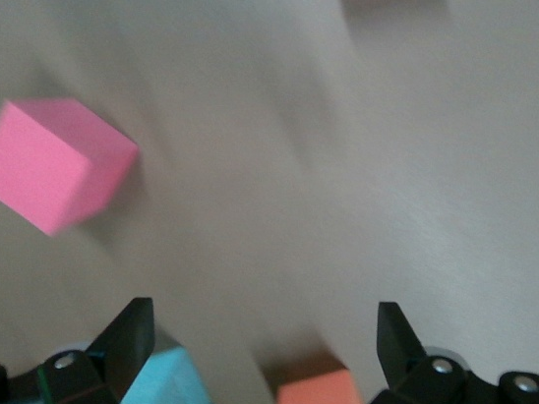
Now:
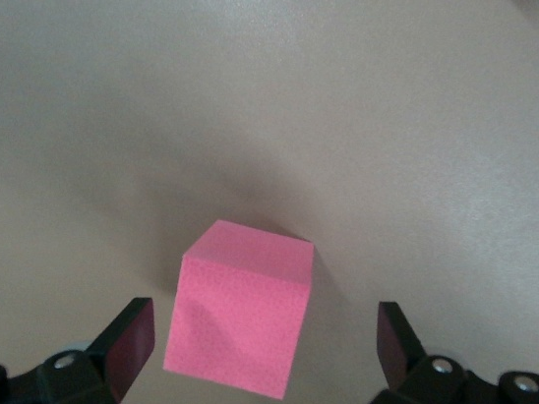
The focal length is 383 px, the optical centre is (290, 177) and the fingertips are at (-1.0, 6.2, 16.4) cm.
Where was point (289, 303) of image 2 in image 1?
[73, 167]
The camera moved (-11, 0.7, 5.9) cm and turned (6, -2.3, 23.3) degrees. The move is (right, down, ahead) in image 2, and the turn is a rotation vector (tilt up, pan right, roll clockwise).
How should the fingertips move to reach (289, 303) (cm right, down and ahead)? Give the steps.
Match in image 1: (73, 167)
Lens distortion: small
Corrected for the turn = (73, 167) rotated by (-6, 2.3, -23.3) degrees = (111, 289)
Disparity in x = 111 - 289 = -178 px
Pixels from centre = 111 - 290 = -179 px
Depth = (focal length · move right - pixels from centre · move ahead) / disparity = (383 · (-11) - (-179) · 5.9) / (-178) = (-4213 - (-1056.1)) / (-178) = -3156.9 / (-178) = 17.7 cm
Right of the camera = (x - centre x) · depth / focal length = (289 - 290) · 17.7 / 383 = 0.0 cm
Down from the camera = (y - centre y) · depth / focal length = (303 - 177) · 17.7 / 383 = 5.8 cm
Offset = (right, down, depth) - fingertips = (0.0, 5.8, 17.7) - (-1.0, 6.2, 16.4) = (1.0, -0.4, 1.3) cm
Between the fingers? maybe
